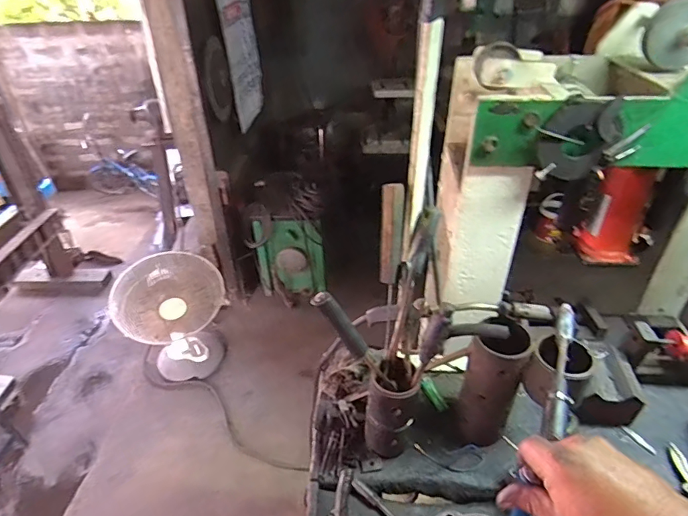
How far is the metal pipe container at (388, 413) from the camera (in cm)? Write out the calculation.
Edges: (398, 357), (385, 458)
Physical size ~ 17.2 cm
Size in the image = sqrt((398 - 385)**2 + (458 - 357)**2) = 102 px
Focal length ~ 460 px
Distance = focal length * physical size / size in the image = 460 * 17.2 / 102 = 77.6 cm
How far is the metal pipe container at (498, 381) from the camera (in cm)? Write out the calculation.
Edges: (511, 321), (466, 442)
Physical size ~ 22.4 cm
Size in the image = sqrt((511 - 466)**2 + (442 - 321)**2) = 129 px
Distance = focal length * physical size / size in the image = 460 * 22.4 / 129 = 79.9 cm
